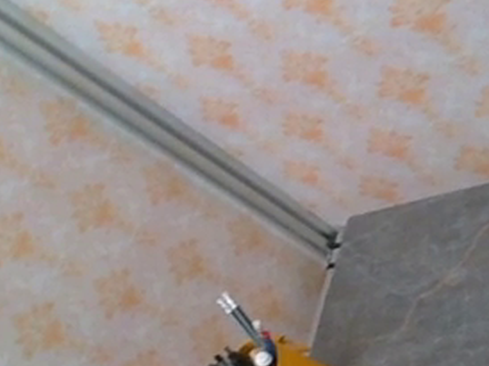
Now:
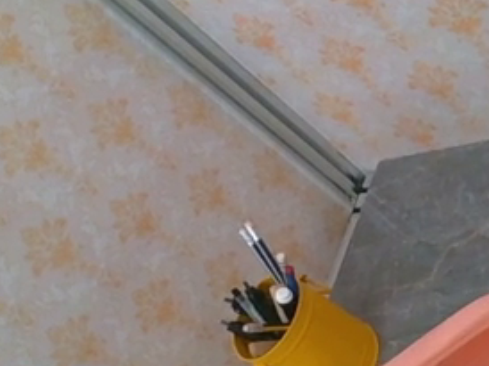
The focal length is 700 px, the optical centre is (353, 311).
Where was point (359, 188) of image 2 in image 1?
[332, 243]
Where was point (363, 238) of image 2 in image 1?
[338, 292]
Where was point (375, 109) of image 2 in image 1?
[339, 172]
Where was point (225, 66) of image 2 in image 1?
[195, 143]
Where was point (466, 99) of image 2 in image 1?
[422, 158]
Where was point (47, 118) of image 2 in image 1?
[29, 209]
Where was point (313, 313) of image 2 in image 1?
out of view
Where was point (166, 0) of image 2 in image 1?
[134, 89]
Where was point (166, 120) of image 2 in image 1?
[143, 199]
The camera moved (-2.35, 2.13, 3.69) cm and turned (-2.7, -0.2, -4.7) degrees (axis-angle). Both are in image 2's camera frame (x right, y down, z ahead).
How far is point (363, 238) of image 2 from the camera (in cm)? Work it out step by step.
Same point in image 1: (338, 292)
Lens distortion: small
With the camera's turn undone = (338, 292) rotated by (2.7, 0.2, 4.7) degrees = (343, 258)
Parallax in x = 343 - 363 = -20 px
Pixels from centre = 343 - 353 = -10 px
Depth = (focal length * move right - pixels from centre * move ahead) / parallax = (700 * (-2.35) - (-10) * 3.69) / (-20) = (-1645 - (-36.9)) / (-20) = -1608.1 / (-20) = 80.4 cm
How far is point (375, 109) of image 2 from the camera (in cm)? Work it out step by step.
Same point in image 1: (339, 172)
Lens distortion: small
With the camera's turn undone = (339, 172) rotated by (2.7, 0.2, 4.7) degrees = (354, 137)
Parallax in y = 137 - 109 = 28 px
Pixels from centre = 137 - 311 = -174 px
Depth = (focal length * move down - pixels from centre * move ahead) / parallax = (700 * 2.13 - (-174) * 3.69) / 28 = (1491 - (-642.06)) / 28 = 2133.06 / 28 = 76.2 cm
